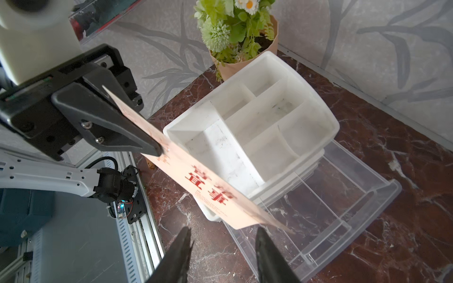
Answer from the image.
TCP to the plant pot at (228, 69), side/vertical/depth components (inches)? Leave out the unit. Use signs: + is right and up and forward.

[+0.7, +2.4, +16.2]

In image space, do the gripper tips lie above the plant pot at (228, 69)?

no

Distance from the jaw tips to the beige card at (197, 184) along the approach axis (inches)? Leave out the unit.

1.9

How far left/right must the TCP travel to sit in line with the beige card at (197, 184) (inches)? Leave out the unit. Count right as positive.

-0.9

